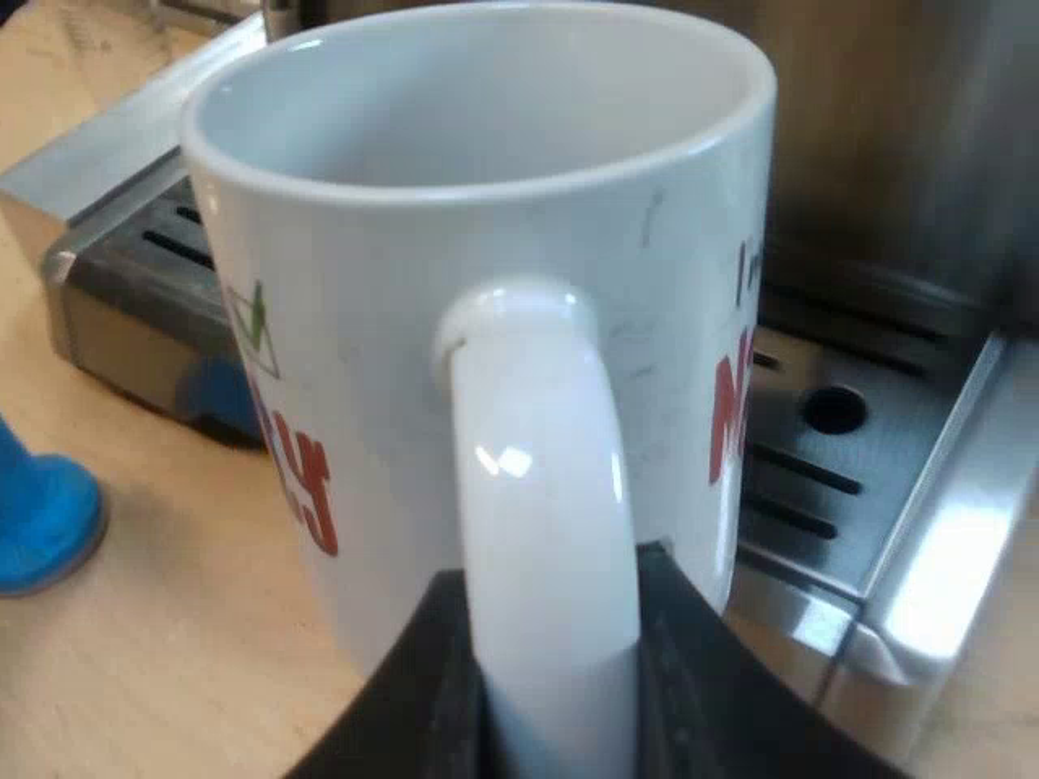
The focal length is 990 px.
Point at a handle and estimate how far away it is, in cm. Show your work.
Position in the image: (546, 536)
Edges: (462, 541), (631, 520)
Span in pixels = sqrt((631 - 462)^2 + (541 - 520)^2) = 170 px
Actual span: about 1.6 cm
Distance from the camera = focal length * actual span / span in pixels = 990 * 1.6 / 170 = 9.3 cm
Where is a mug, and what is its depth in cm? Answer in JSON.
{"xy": [486, 242], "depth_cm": 11.1}
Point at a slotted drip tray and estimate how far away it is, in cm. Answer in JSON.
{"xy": [846, 469], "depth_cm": 26.1}
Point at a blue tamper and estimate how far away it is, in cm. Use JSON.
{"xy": [41, 520], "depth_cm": 31.9}
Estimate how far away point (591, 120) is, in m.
0.170
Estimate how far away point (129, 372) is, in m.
0.348
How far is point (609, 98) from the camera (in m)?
0.168
